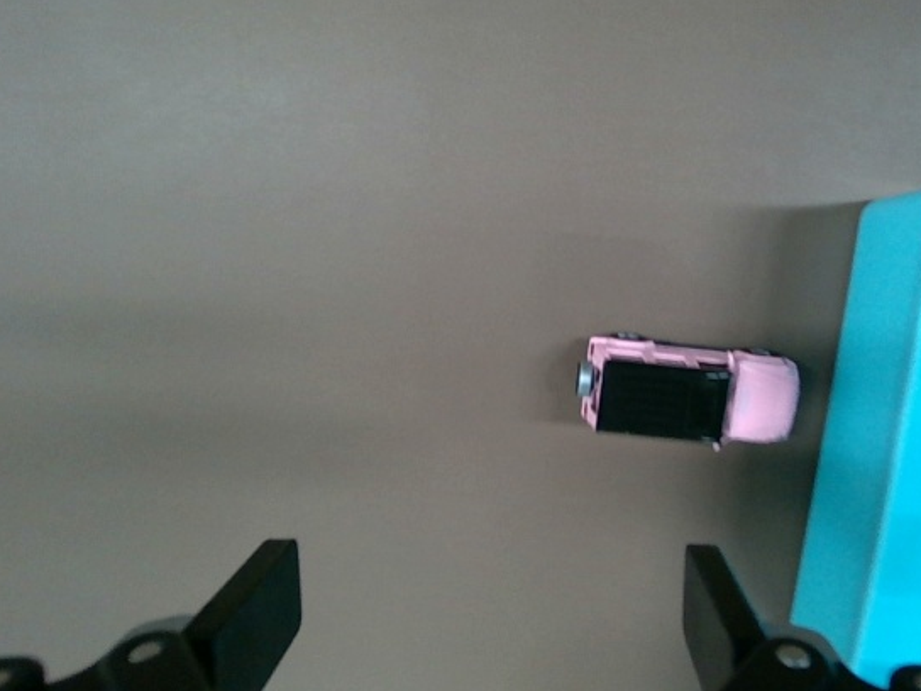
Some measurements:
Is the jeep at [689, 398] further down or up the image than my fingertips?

The jeep at [689, 398] is further up in the image.

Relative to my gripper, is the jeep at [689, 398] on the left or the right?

Should be right.

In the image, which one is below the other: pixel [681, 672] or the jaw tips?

In the image, pixel [681, 672] is below the jaw tips.

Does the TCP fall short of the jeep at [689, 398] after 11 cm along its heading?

yes

